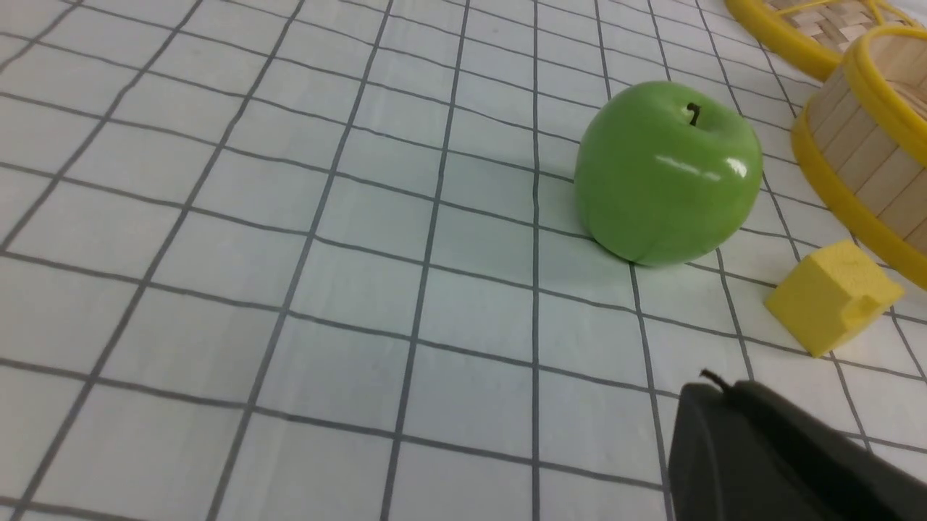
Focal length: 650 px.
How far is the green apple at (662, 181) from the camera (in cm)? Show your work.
True size ~ 7.9 cm
Edge pixels: (624, 258), (705, 95)
Size in pixels = sqrt((705 - 624)**2 + (258 - 95)**2) = 182 px
Depth = focal length * true size / size in pixels = 650 * 7.9 / 182 = 28.2 cm
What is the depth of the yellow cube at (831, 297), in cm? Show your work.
True size ~ 4.8 cm
Edge pixels: (792, 334), (871, 260)
Size in pixels = sqrt((871 - 792)**2 + (334 - 260)**2) = 108 px
Depth = focal length * true size / size in pixels = 650 * 4.8 / 108 = 28.9 cm
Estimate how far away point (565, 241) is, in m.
0.31
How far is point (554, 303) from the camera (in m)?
0.28
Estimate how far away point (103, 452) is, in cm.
19.1
